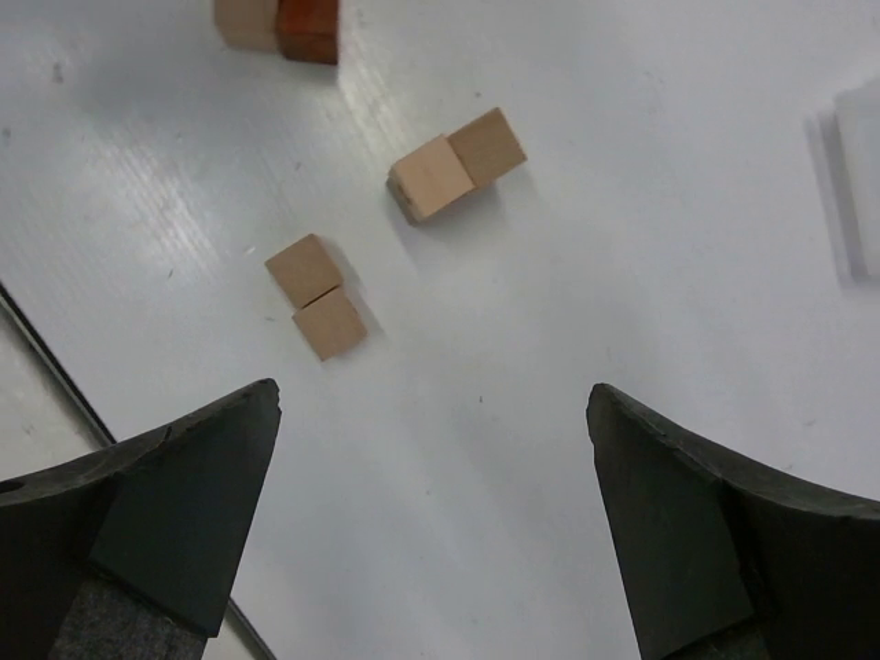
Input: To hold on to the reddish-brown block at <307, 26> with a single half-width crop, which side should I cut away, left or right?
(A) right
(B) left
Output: (A)
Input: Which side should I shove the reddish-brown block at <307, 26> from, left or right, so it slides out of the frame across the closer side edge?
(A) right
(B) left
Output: (A)
